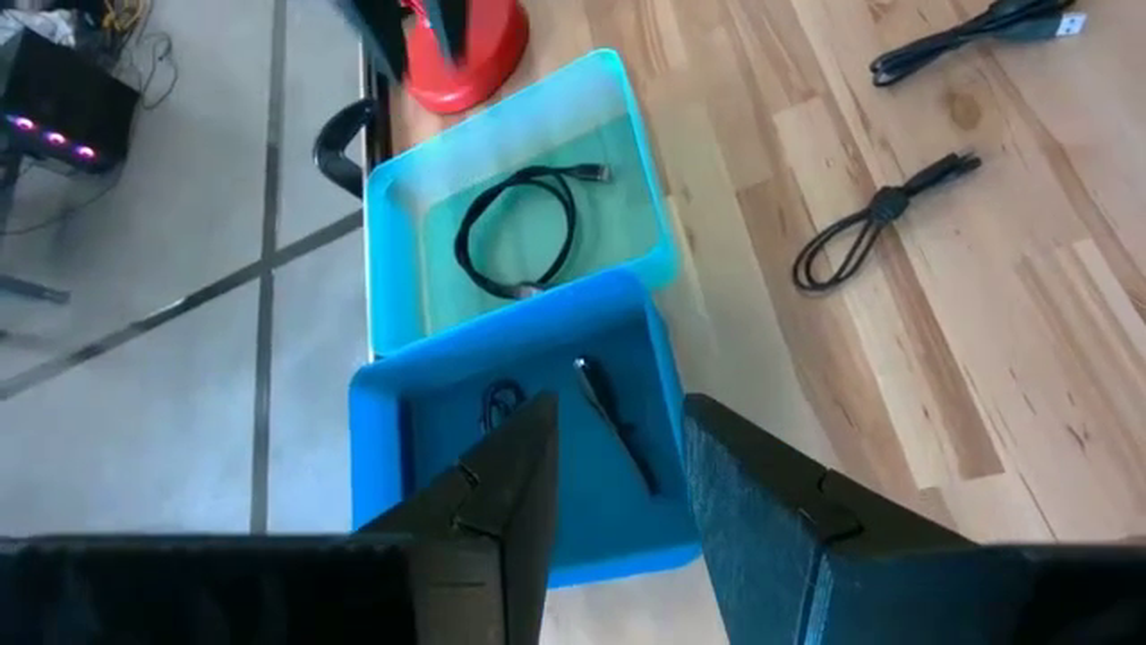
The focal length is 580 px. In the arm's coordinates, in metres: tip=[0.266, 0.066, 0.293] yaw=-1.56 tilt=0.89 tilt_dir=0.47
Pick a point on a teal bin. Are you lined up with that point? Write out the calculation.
Teal bin: at (566, 124)
Going straight down, the gripper lands at: (834, 534)
Offset right in the image ≈ -0.155 m
Offset up in the image ≈ 0.347 m
Image right, in the arm's axes = (cos(yaw), sin(yaw)) = (cos(-1.56), sin(-1.56)) = (0.011, -1.000)
Image up, in the arm's axes = (-sin(yaw), cos(yaw)) = (1.000, 0.011)
Move = offset right × image right + offset up × image up = -0.155 × (0.011, -1.000) + 0.347 × (1.000, 0.011) = (0.345, 0.159) m
Goal = tip + move = (0.266, 0.066) + (0.345, 0.159) = (0.611, 0.225) m
Distance to move = √(0.345² + 0.159²) = 0.380 m
Lined up (within 0.02 m)? 0.380 ≥ 0.02, so no
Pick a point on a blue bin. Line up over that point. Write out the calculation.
Blue bin: at (627, 531)
Going straight down, the gripper lands at: (834, 534)
Offset right in the image ≈ -0.132 m
Offset up in the image ≈ 0.008 m
Image right, in the arm's axes = (cos(yaw), sin(yaw)) = (cos(-1.56), sin(-1.56)) = (0.011, -1.000)
Image up, in the arm's axes = (-sin(yaw), cos(yaw)) = (1.000, 0.011)
Move = offset right × image right + offset up × image up = -0.132 × (0.011, -1.000) + 0.008 × (1.000, 0.011) = (0.007, 0.132) m
Goal = tip + move = (0.266, 0.066) + (0.007, 0.132) = (0.273, 0.198) m
Distance to move = √(0.007² + 0.132²) = 0.132 m
Lined up already (within 0.02 m)? 0.132 ≥ 0.02, so no
